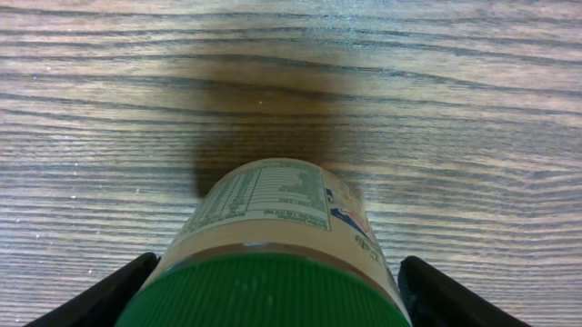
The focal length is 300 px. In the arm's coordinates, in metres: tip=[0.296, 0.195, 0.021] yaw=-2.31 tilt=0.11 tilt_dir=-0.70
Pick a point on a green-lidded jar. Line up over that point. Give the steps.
Green-lidded jar: at (264, 200)
Spot straight below the gripper: (288, 224)
Gap right in the picture: about -0.006 m
Gap up in the picture: about 0.028 m
Picture right, in the arm's axes = (cos(yaw), sin(yaw)) = (cos(-2.31), sin(-2.31)) = (-0.674, -0.739)
Picture up, in the arm's axes = (-sin(yaw), cos(yaw)) = (0.739, -0.674)
Move = gap right * picture right + gap up * picture up = -0.006 * (-0.674, -0.739) + 0.028 * (0.739, -0.674) = (0.025, -0.014) m
Goal = tip + move = (0.296, 0.195) + (0.025, -0.014) = (0.321, 0.181) m
Length of the move = sqrt(0.025^2 + (-0.014)^2) = 0.029 m
Lined up to begin with (within 0.02 m)? 0.029 >= 0.02, so no
